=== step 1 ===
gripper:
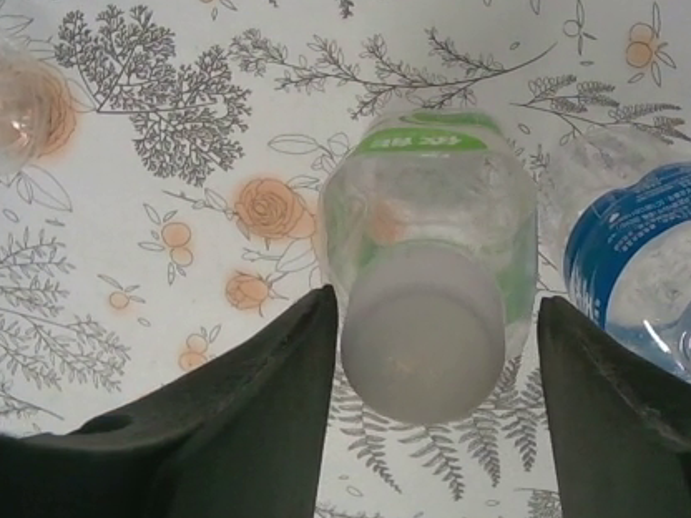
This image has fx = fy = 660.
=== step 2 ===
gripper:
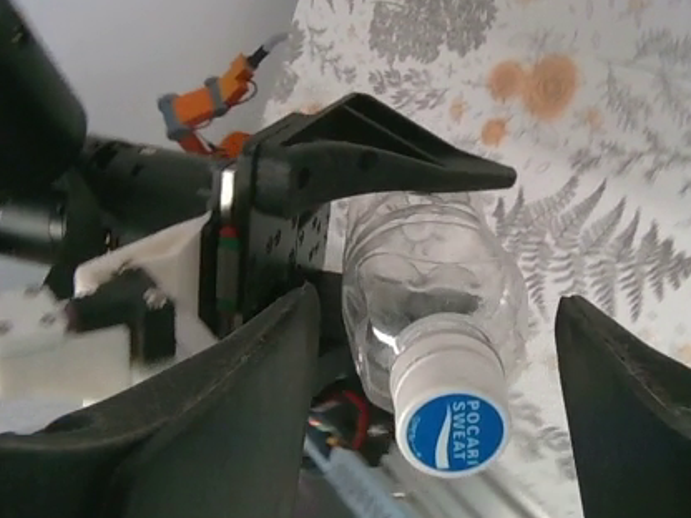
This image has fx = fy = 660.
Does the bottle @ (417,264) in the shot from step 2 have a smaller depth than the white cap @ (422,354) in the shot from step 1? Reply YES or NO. NO
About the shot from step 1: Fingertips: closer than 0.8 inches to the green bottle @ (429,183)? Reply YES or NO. NO
